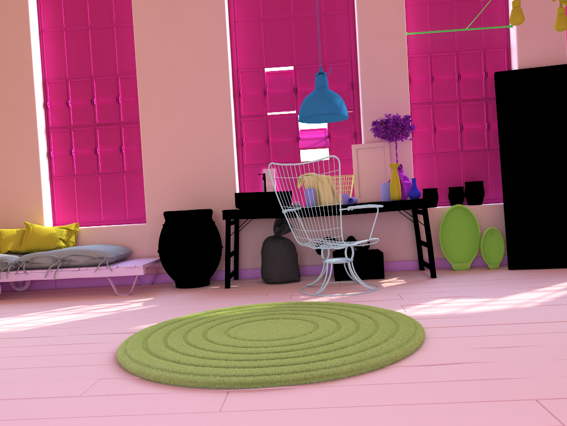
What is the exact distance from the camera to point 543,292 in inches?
169

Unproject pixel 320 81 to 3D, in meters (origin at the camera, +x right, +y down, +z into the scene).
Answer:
(0.37, -1.34, 5.40)

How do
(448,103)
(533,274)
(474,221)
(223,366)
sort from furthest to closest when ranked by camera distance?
(448,103) → (474,221) → (533,274) → (223,366)

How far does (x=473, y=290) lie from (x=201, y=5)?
4328 mm

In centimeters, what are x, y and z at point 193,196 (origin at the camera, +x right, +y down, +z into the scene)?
(-105, -19, 621)

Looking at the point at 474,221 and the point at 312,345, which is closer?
the point at 312,345

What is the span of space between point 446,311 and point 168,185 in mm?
3649

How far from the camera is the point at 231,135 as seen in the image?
6167 mm

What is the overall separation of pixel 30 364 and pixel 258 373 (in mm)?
1483

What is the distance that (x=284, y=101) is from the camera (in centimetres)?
628

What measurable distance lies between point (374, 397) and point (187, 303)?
2.84 metres

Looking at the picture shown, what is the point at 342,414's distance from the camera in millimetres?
2089

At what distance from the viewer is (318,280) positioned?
17.2ft

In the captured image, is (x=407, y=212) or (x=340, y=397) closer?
(x=340, y=397)

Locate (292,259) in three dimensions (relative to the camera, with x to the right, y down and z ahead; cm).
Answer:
(10, 50, 564)

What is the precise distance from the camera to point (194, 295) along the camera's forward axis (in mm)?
5232

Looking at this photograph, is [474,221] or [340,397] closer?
[340,397]

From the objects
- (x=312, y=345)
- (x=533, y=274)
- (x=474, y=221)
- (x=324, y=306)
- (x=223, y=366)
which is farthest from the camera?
(x=474, y=221)

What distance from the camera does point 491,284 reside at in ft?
15.7

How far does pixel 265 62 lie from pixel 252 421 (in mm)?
5005

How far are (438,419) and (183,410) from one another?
1.04 m

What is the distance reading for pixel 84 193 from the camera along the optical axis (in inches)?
256

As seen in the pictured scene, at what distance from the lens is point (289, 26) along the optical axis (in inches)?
249
